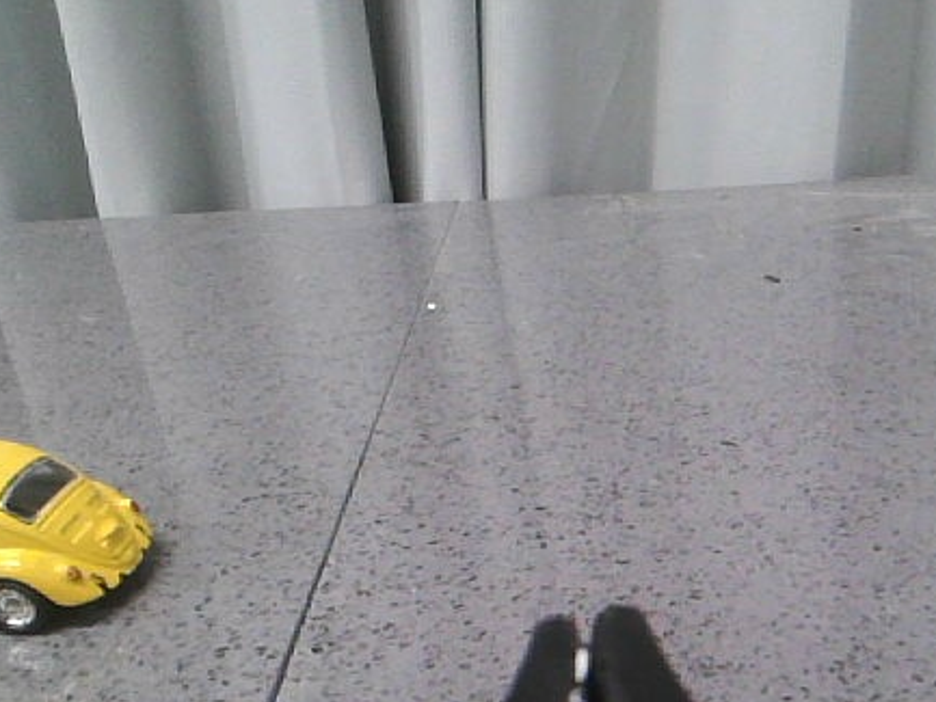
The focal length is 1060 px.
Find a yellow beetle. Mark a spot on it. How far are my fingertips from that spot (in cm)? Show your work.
Where the fingertips would meet: at (608, 694), depth ≈ 11.7 cm
Yellow beetle: at (9, 534), depth ≈ 27.2 cm
Ahead = object depth - fingertip depth = 27.2 - 11.7 = 15.5 cm
Right of the fingertips ≈ -14.8 cm
Down from the fingertips ≈ 0.1 cm
Total distance = √(ahead² + right² + down²) = √(15.5² + (-14.8)² + 0.1²) = 21.4 cm
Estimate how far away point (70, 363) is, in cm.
45.4
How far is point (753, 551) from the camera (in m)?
0.29
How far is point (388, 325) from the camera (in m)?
0.48
